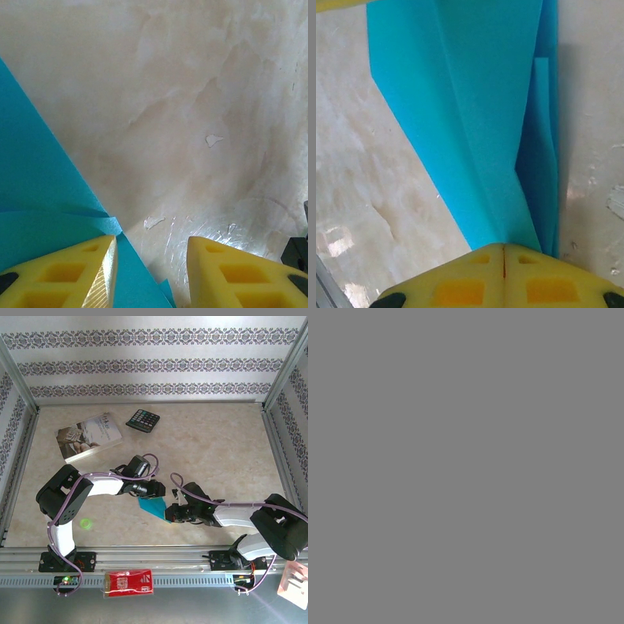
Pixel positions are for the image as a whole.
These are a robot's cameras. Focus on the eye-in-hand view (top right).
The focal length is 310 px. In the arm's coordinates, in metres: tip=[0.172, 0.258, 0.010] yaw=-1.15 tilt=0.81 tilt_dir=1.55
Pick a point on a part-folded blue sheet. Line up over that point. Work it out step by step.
Part-folded blue sheet: pixel (478, 92)
Spot straight below the gripper: (511, 256)
Error right in the picture ≈ -0.010 m
Error up in the picture ≈ 0.051 m
Picture right, in the arm's axes = (cos(yaw), sin(yaw)) = (cos(-1.15), sin(-1.15)) = (0.408, -0.913)
Picture up, in the arm's axes = (-sin(yaw), cos(yaw)) = (0.913, 0.408)
Move = error right * picture right + error up * picture up = -0.010 * (0.408, -0.913) + 0.051 * (0.913, 0.408) = (0.042, 0.030) m
Target = tip + move = (0.172, 0.258) + (0.042, 0.030) = (0.214, 0.288) m
Distance to move = sqrt(0.042^2 + 0.030^2) = 0.052 m
Lined up already (within 0.02 m)? 0.052 >= 0.02, so no
